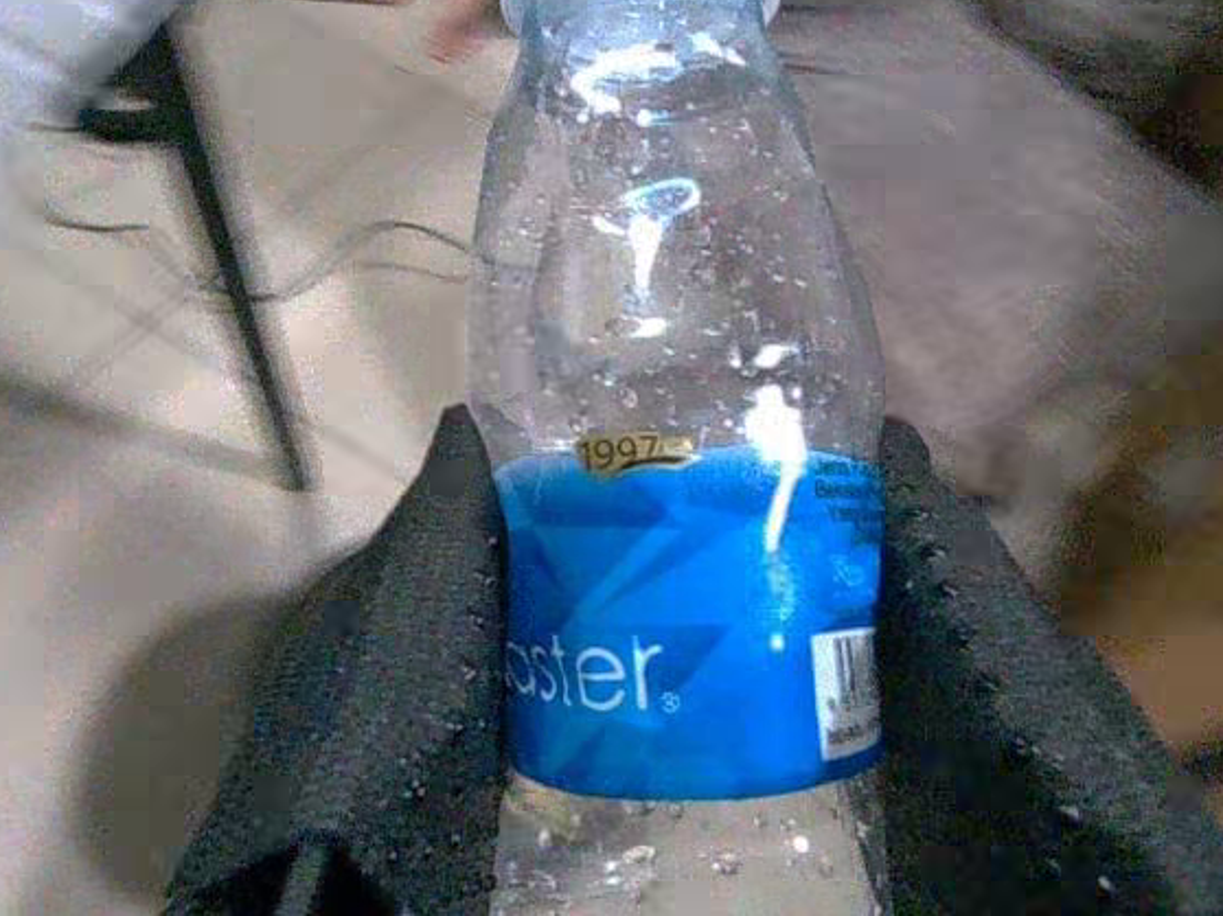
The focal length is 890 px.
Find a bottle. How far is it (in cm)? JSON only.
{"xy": [676, 367], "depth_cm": 7.7}
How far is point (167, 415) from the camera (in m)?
0.892
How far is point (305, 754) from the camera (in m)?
0.058
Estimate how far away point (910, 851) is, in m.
0.072
